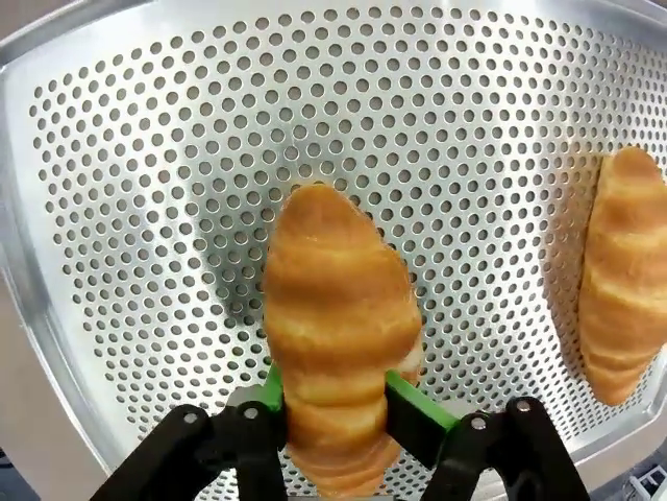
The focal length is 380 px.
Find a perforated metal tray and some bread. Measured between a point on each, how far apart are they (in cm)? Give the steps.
Perforated metal tray: at (163, 124), depth ≈ 12.2 cm
Bread: at (341, 312), depth ≈ 10.4 cm
Difference across the image ≈ 9.0 cm
Depth difference = 12.2 − 10.4 = 1.8 cm
Straight-line distance = √(difference across the image² + depth difference²) = √(9.0² + 1.8²) = 9.2 cm
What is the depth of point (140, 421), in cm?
16.3
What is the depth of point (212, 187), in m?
0.131
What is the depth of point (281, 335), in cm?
10.8
